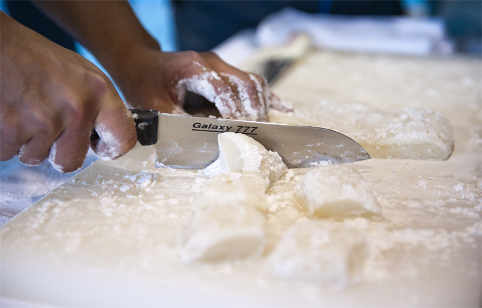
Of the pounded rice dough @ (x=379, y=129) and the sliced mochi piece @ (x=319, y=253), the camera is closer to the sliced mochi piece.
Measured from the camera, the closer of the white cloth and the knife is the knife.
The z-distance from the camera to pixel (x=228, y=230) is 10 inches.
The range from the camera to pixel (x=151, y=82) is 16 inches.
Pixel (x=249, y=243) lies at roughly 10 inches from the camera.
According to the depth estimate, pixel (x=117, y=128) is 13 inches from the camera.
